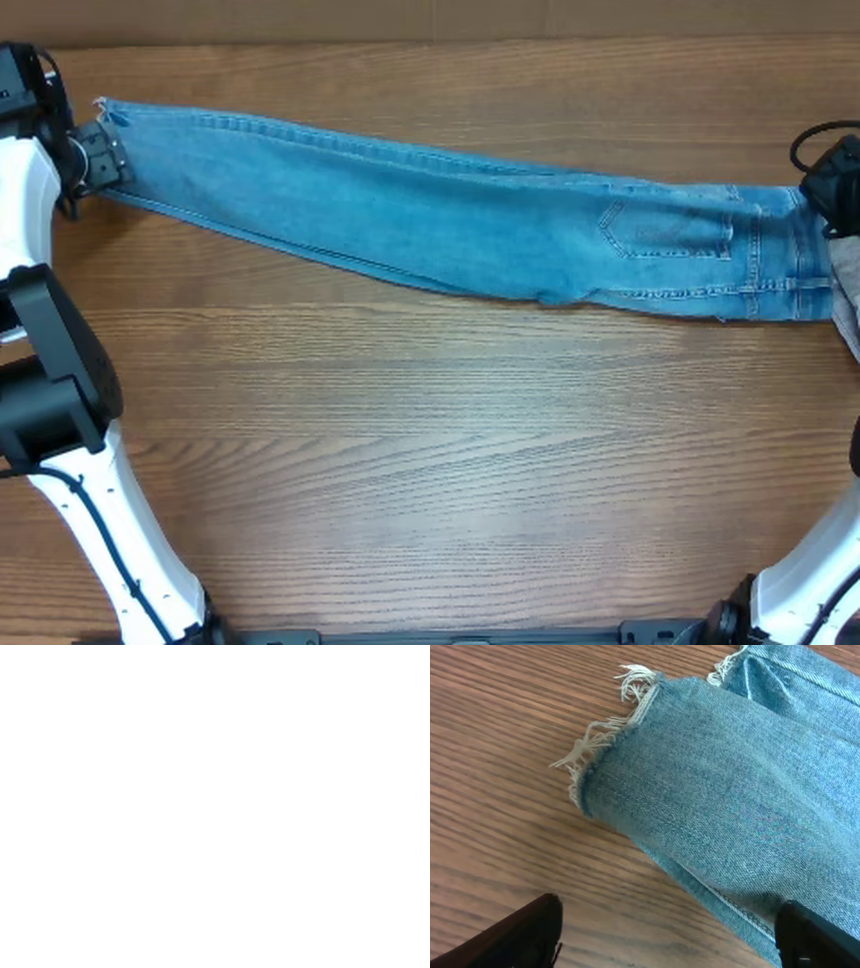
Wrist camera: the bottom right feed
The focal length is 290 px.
The distance from the fingertips to the frayed hem located at [608, 735] is 9.4 cm.
